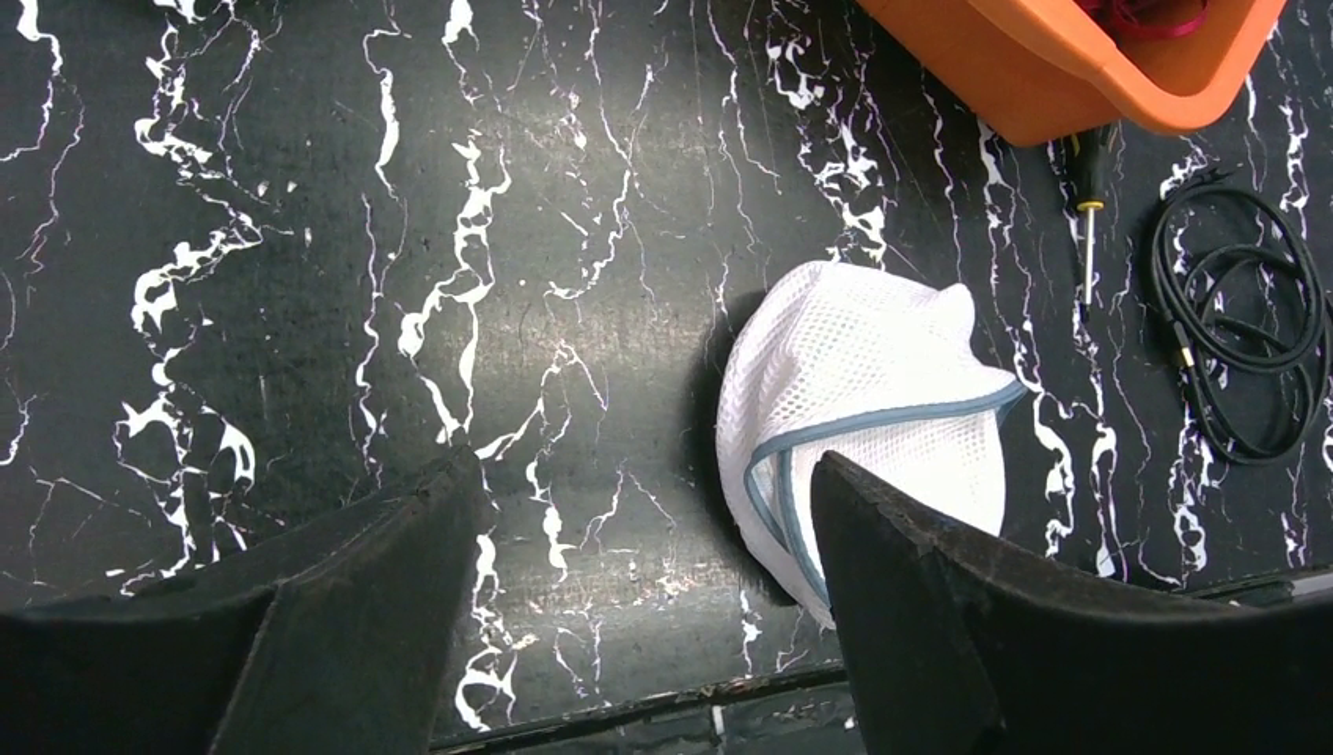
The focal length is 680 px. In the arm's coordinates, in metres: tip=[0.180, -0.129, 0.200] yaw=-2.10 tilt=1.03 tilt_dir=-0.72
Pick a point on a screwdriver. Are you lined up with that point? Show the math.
Screwdriver: at (1080, 169)
Spot straight below the gripper: (534, 469)
Error right in the image ≈ 0.342 m
Error up in the image ≈ 0.190 m
Image right, in the arm's axes = (cos(yaw), sin(yaw)) = (cos(-2.10), sin(-2.10)) = (-0.505, -0.863)
Image up, in the arm's axes = (-sin(yaw), cos(yaw)) = (0.863, -0.505)
Move = error right × image right + error up × image up = 0.342 × (-0.505, -0.863) + 0.190 × (0.863, -0.505) = (-0.009, -0.391) m
New position = tip + move = (0.180, -0.129) + (-0.009, -0.391) = (0.171, -0.520) m
Length of the move = √((-0.009)² + (-0.391)²) = 0.391 m
Lined up (within 0.02 m)? 0.391 ≥ 0.02, so no
